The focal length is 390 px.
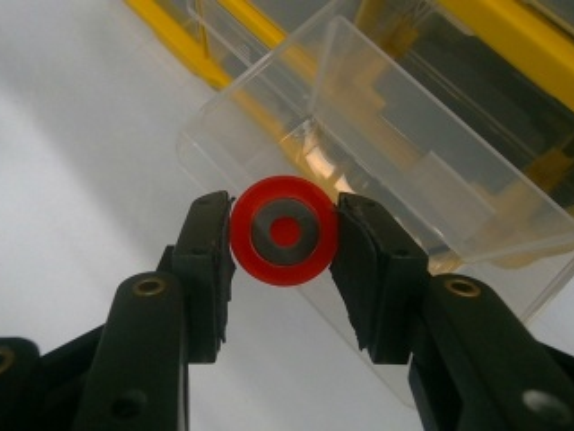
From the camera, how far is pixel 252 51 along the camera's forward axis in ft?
0.80

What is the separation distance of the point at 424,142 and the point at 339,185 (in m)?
0.15

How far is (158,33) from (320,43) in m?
0.23

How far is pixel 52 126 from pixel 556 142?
1.211 feet

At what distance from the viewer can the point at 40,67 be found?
1.102 ft

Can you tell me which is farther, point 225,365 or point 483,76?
point 225,365

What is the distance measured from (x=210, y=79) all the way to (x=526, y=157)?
0.24m

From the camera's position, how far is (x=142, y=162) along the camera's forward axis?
0.33 m

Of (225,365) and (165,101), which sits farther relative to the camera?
(165,101)

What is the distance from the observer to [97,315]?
11.41 inches

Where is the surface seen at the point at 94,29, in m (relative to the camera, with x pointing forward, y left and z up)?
(0.352, 0.182, 0.176)

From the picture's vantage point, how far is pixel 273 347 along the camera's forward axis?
30.0 centimetres

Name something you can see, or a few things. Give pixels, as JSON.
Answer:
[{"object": "red ring", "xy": [284, 232]}, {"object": "clear drawer", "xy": [411, 162]}]

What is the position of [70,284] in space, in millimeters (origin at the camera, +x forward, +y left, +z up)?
(293, 170, -55)

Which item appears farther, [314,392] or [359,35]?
[314,392]

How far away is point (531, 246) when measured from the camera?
158 mm

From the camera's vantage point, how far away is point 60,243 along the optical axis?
29.9cm

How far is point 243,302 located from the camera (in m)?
0.31
